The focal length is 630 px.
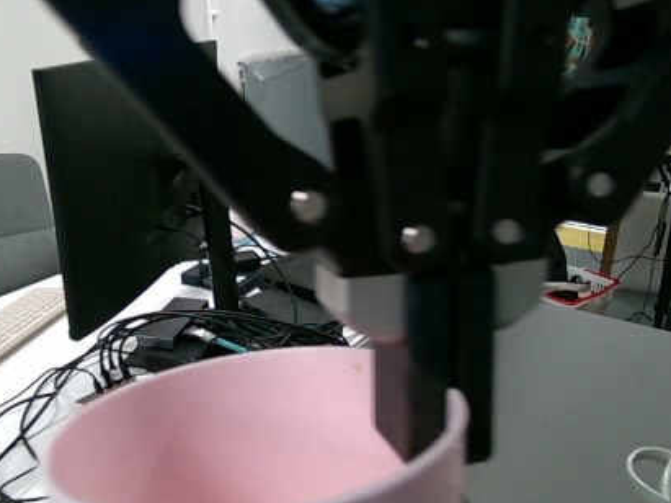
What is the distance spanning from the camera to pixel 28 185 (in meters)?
1.98

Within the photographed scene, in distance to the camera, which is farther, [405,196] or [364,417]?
[364,417]

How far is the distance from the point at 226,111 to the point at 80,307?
2.356ft

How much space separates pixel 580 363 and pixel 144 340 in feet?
2.19

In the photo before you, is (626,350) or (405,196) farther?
(626,350)

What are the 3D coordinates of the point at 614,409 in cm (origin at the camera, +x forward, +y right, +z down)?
(85.3, 37.5, 21.3)

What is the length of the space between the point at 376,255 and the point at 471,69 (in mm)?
35

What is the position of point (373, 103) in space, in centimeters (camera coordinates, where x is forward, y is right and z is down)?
(10.4, 0.6, -2.4)

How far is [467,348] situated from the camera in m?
0.12

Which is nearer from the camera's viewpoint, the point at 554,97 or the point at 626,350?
the point at 554,97

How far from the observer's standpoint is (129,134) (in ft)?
2.69

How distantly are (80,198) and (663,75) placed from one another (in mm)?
709

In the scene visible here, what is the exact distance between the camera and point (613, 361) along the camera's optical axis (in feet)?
3.18

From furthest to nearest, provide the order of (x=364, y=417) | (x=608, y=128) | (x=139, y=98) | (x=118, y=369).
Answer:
(x=118, y=369)
(x=364, y=417)
(x=608, y=128)
(x=139, y=98)

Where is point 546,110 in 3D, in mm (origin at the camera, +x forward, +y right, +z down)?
(111, 36, -24)

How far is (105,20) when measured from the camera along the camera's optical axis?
0.303ft

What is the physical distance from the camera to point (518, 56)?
0.345ft

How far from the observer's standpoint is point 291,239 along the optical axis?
0.356 feet

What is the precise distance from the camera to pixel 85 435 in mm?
125

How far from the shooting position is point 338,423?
151mm

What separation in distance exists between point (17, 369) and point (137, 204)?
0.36m

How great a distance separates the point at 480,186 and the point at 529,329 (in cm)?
101.1

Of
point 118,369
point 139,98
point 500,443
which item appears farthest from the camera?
point 118,369
